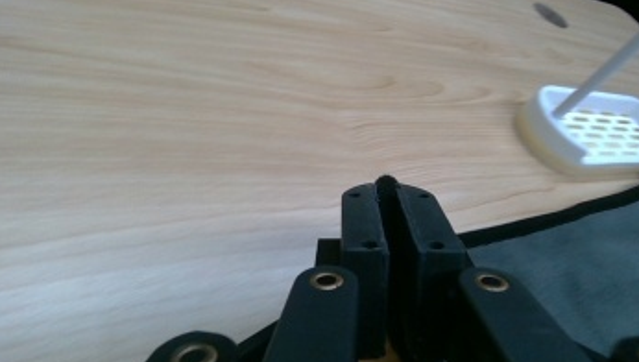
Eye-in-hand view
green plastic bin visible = Nope.
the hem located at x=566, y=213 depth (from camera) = 24 cm.
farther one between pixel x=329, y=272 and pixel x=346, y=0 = Pixel x=346, y=0.
